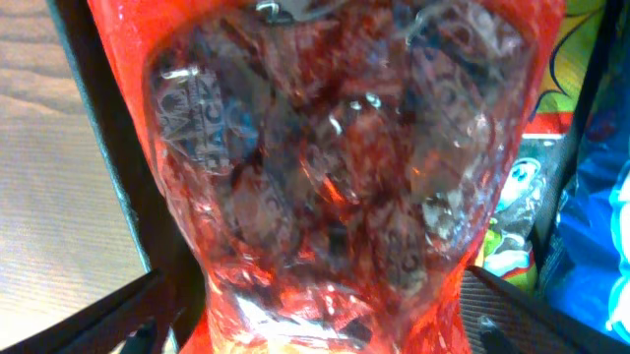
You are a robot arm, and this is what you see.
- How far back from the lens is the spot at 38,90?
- It's about 17.7 centimetres away.
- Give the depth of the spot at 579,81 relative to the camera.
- Looks like 10.6 centimetres.
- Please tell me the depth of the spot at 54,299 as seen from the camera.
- Its depth is about 26.1 centimetres.
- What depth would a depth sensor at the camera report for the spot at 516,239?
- The camera is 12.9 centimetres from the spot at 516,239.
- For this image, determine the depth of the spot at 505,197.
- The camera is 12.1 centimetres from the spot at 505,197.
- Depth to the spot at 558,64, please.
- Around 10.4 centimetres.
